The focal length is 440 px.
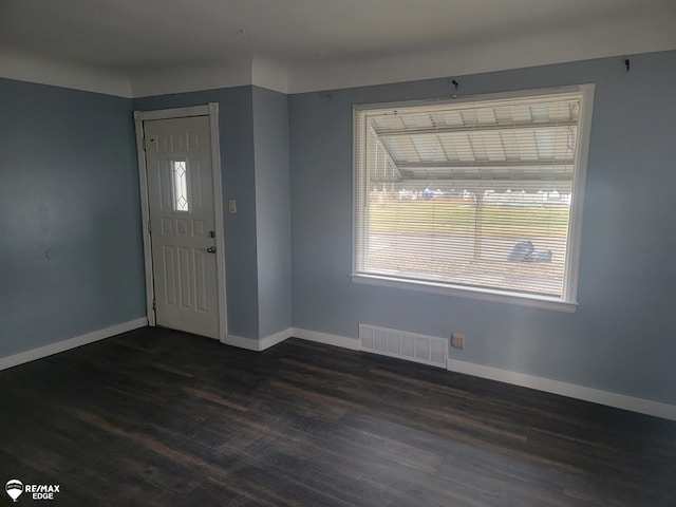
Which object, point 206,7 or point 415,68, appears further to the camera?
point 415,68

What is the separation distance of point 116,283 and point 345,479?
3209 mm

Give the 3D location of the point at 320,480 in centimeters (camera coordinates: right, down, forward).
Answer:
(-9, 118, 228)

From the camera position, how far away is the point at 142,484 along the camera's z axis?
2242mm

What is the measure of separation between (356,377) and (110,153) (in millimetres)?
3129

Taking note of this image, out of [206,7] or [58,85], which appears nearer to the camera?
[206,7]

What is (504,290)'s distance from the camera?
3342 mm

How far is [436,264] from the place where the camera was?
362cm

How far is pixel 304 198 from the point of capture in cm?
410

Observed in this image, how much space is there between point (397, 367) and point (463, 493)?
1.51 metres

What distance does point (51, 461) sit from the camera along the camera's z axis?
7.95 feet

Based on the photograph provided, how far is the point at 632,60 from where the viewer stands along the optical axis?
2.72m

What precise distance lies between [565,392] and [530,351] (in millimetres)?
356

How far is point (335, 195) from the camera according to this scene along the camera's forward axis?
3936mm

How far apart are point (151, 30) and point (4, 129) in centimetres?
161

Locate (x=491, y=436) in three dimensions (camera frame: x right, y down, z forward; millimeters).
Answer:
(933, 1113, 2668)

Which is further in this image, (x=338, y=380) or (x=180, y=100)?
(x=180, y=100)

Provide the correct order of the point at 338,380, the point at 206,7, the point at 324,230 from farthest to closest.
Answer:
the point at 324,230, the point at 338,380, the point at 206,7

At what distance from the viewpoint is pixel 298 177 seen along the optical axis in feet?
13.5

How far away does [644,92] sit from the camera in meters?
2.71

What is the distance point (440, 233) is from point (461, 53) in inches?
53.3

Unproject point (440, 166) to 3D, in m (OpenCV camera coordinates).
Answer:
(0.81, -0.69, 3.47)

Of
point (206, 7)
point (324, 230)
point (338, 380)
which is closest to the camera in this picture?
point (206, 7)
